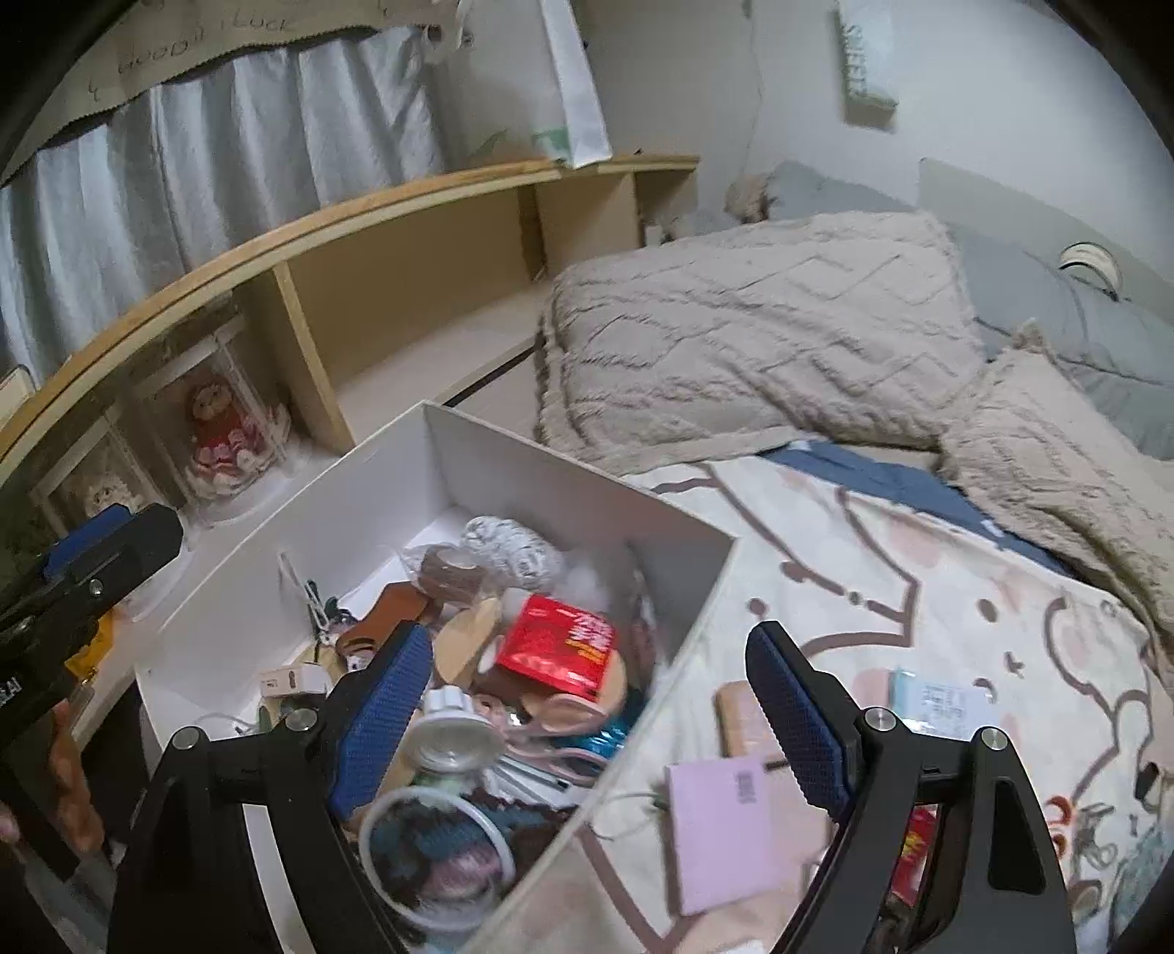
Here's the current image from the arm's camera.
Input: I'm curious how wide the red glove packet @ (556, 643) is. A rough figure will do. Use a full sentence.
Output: The real width of the red glove packet @ (556, 643) is roughly 61 mm.
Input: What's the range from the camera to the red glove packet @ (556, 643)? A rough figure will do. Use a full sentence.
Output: The depth of the red glove packet @ (556, 643) is 260 mm.
